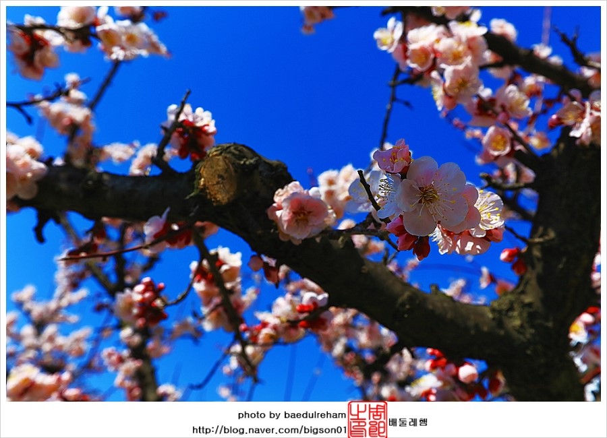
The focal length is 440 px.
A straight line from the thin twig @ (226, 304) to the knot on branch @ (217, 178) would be 0.081 m long.
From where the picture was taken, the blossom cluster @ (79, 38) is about 0.289 m away.
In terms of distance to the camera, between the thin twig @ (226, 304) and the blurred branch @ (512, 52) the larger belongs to the blurred branch.
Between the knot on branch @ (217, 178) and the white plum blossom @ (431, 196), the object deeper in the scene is the knot on branch.
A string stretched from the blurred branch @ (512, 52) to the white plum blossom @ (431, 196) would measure 0.257 m.
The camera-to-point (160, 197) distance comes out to 0.199 m.
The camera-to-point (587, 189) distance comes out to 0.260 m.
